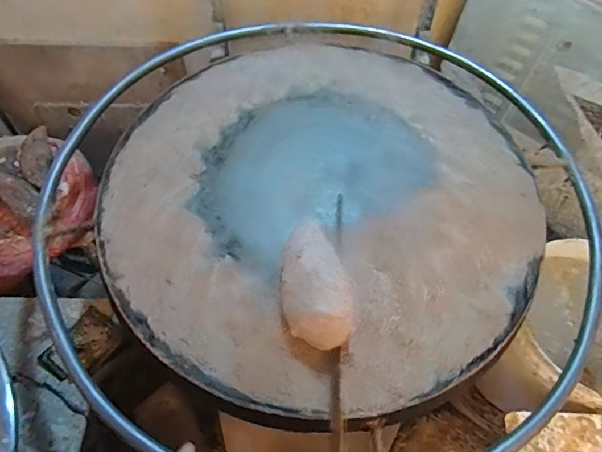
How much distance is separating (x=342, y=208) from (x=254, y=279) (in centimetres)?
16.4

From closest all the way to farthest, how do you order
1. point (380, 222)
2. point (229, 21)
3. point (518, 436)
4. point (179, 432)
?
point (518, 436)
point (380, 222)
point (229, 21)
point (179, 432)

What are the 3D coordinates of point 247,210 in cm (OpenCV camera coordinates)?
(-7.7, -2.2, 62.5)

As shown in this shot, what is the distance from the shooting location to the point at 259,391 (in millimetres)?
511

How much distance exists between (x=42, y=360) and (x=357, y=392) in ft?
1.773

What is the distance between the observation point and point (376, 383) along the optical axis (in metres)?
0.510

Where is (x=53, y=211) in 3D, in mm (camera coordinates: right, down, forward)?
(-450, -26, 796)

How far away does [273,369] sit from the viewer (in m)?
0.518

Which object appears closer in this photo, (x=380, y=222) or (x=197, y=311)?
(x=197, y=311)

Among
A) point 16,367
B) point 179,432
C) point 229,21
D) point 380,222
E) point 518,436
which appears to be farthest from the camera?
point 179,432

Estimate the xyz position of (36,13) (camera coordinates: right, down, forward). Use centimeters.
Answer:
(-63.1, -50.5, 104.4)

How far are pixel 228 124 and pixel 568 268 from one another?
68.1 centimetres

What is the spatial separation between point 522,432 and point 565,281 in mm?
409

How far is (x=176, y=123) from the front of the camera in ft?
2.345

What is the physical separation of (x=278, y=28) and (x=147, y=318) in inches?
24.26

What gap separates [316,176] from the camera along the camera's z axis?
0.663m

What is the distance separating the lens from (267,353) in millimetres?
527

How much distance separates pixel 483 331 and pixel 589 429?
0.942 ft

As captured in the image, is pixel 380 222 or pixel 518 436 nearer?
pixel 518 436

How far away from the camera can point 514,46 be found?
2.944ft

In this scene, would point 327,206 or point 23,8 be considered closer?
point 327,206

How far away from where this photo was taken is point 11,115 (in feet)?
3.707

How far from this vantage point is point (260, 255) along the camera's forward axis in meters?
0.591
